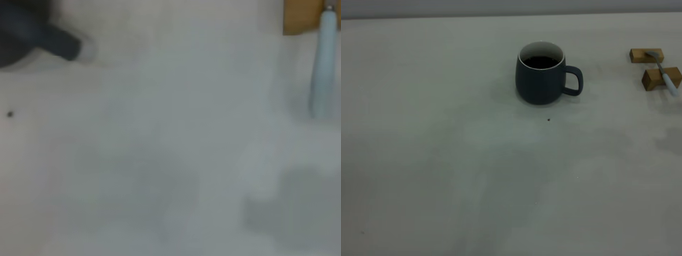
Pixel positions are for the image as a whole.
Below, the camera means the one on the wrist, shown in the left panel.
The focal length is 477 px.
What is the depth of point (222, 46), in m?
0.340
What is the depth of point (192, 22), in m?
0.342
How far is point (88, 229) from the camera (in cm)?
36.7
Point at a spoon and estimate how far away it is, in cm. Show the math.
Position in the image: (324, 63)
Edge pixels: (316, 54), (336, 56)
Size in the image = sqrt((336 - 316)^2 + (56 - 54)^2) = 20 px
Physical size: about 1.2 cm
Depth = focal length * physical size / size in the image = 477 * 1.2 / 20 = 28.6 cm
